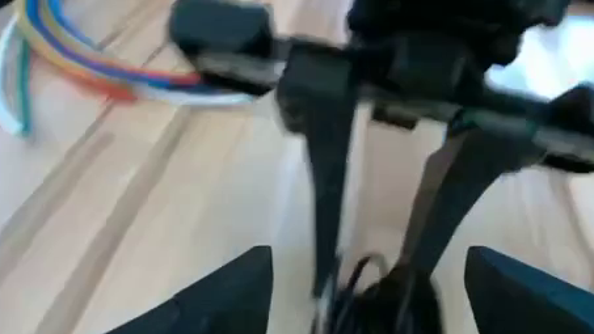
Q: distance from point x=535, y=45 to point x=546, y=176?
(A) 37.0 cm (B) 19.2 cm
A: (B) 19.2 cm
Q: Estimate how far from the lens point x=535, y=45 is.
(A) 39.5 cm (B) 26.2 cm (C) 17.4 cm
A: (A) 39.5 cm
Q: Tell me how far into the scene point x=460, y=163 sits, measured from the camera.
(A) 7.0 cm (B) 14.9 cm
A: (B) 14.9 cm
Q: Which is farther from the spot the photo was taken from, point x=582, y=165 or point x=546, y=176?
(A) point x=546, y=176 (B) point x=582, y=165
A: (A) point x=546, y=176
